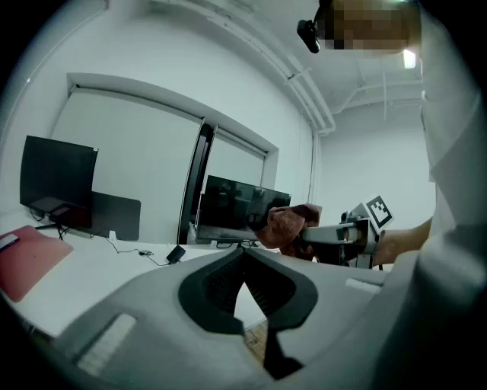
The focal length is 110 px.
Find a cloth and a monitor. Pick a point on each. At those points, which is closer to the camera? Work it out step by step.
Cloth: at (286, 222), depth ≈ 18.6 cm
Monitor: at (233, 209), depth ≈ 67.0 cm
Compare the depths: 18.6 < 67.0
Closer to the camera: cloth
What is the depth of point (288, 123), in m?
1.456
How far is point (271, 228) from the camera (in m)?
0.194
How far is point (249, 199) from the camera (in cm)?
70.5
